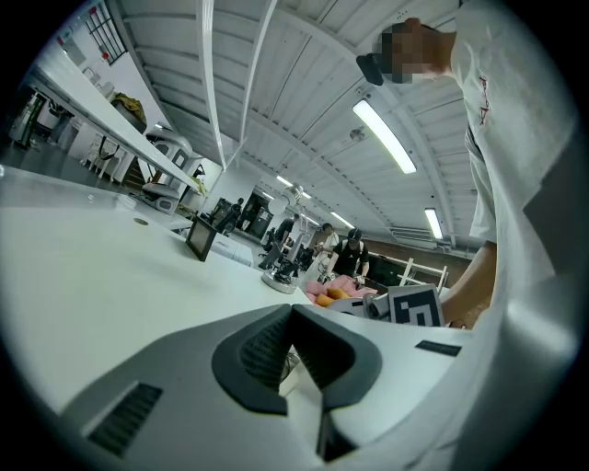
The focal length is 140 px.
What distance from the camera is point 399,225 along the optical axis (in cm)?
376.4

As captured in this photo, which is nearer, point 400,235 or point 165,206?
point 165,206

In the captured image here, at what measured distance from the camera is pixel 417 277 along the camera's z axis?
3.249 meters

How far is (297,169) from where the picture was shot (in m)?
3.793

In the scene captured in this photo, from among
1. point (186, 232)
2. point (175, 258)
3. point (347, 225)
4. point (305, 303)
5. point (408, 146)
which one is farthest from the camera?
point (347, 225)

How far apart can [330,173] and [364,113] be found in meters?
1.807

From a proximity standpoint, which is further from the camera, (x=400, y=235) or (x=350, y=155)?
(x=400, y=235)

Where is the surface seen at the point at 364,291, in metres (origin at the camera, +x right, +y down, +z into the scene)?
(0.847, 0.694, 1.461)

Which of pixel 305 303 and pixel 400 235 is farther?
pixel 400 235

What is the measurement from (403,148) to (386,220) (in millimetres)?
3088

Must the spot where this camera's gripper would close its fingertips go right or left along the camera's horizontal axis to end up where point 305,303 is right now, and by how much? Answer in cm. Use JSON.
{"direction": "right", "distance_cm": 3.7}

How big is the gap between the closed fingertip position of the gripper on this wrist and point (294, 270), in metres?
0.452

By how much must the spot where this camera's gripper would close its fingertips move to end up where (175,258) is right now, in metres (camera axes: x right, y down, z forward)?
(-0.326, 0.016, 0.198)

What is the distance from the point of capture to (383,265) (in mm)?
3874

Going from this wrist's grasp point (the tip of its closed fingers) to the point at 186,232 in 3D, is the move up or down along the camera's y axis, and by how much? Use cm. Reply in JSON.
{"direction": "up", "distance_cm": 5.4}

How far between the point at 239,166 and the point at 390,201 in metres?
4.896

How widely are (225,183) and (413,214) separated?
5.881 metres

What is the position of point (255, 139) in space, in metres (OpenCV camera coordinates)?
(-0.970, -2.411, 3.141)

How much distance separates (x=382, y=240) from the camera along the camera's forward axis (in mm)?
4493

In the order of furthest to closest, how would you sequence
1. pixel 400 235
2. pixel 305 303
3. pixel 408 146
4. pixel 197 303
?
pixel 400 235, pixel 408 146, pixel 305 303, pixel 197 303

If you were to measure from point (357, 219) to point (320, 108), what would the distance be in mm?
3936

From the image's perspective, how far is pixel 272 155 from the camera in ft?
11.726

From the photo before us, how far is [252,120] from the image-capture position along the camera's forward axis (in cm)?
224.4

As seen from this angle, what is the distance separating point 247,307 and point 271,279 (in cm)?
21.2

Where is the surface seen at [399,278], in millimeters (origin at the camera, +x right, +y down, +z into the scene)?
(3114, 1341, 3364)

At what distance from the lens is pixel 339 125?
6.034 ft

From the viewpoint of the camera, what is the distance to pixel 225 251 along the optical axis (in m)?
1.050
